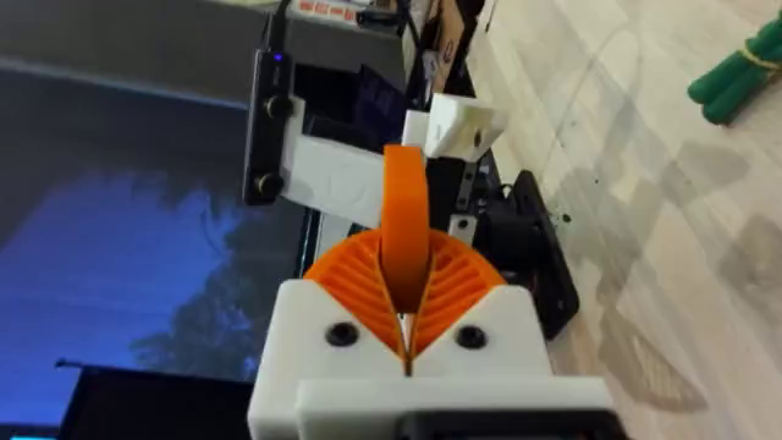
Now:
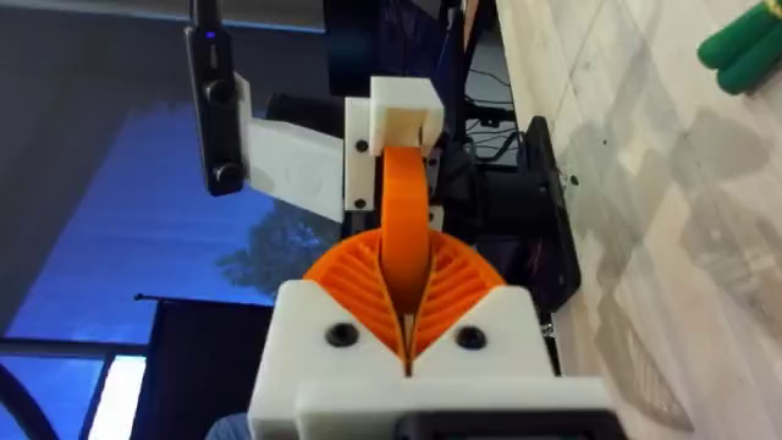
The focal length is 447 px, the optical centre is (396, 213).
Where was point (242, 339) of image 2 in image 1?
[176, 417]
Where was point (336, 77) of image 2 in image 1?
hidden
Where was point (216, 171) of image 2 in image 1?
[258, 181]
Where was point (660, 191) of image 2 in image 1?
[654, 210]
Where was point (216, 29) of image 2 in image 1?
[282, 54]
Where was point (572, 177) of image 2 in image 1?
[564, 216]
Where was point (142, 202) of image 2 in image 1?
[70, 266]
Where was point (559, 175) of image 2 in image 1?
[549, 216]
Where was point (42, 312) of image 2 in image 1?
out of view
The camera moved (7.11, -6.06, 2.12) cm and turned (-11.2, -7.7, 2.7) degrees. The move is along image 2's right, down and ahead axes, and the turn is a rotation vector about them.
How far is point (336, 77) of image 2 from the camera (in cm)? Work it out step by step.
Same point in image 1: hidden, so can't triangulate
Depth by eye ~ 193.2 cm
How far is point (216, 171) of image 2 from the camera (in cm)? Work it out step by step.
Same point in image 1: (258, 181)
Lens distortion: small
Without the rotation = (258, 181) rotated by (11.2, 7.7, -2.7) degrees = (315, 98)
Shift in x = 315 - 216 = 99 px
Pixels from centre = 315 - 396 = -81 px
Depth = (focal length * move right - pixels from centre * move ahead) / shift = (447 * 7.11 - (-81) * 2.12) / 99 = (3178.17 - (-171.72)) / 99 = 3349.89 / 99 = 33.8 cm
